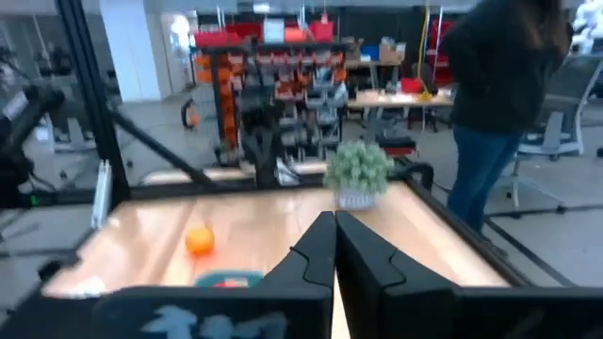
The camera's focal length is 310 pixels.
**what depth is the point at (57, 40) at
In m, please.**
3.443

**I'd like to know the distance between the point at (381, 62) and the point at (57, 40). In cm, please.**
370.5

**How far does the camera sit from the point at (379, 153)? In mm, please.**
640

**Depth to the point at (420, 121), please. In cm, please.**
368.9

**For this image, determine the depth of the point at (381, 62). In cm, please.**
354.7

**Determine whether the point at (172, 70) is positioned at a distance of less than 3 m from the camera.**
no

